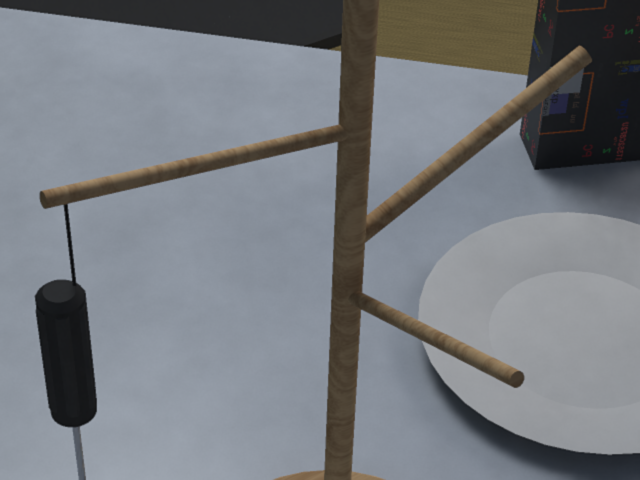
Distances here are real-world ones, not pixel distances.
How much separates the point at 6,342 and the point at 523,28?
6.451ft

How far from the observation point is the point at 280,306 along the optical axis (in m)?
0.981

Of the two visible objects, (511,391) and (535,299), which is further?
(535,299)

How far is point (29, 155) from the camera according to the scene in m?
1.085

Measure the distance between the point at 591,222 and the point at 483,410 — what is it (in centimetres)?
18.5

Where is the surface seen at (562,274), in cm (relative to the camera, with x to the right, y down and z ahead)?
(15.4, 2.2, 100.3)

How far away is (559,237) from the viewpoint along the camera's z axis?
1018 millimetres

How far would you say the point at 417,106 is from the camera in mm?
1136

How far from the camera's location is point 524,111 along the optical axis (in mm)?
658

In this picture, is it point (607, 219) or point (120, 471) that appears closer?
point (120, 471)

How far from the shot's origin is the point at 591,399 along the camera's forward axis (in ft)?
3.033

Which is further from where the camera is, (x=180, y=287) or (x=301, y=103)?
(x=301, y=103)

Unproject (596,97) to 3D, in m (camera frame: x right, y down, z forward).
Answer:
(0.184, -0.095, 1.050)

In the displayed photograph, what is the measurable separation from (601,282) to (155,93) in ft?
1.165

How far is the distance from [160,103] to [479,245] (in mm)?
270

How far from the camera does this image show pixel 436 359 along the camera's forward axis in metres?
0.930

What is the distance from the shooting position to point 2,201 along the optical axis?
3.440 feet

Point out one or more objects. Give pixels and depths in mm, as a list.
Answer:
- screwdriver (67,358): 589 mm
